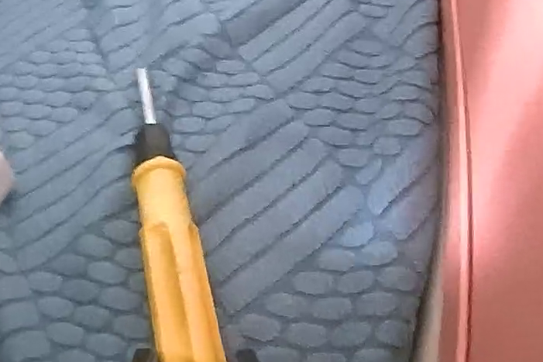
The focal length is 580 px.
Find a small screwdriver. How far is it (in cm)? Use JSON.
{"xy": [187, 343], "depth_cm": 15.2}
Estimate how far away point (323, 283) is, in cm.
19.4
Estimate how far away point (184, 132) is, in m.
0.238
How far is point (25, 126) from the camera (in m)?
0.257
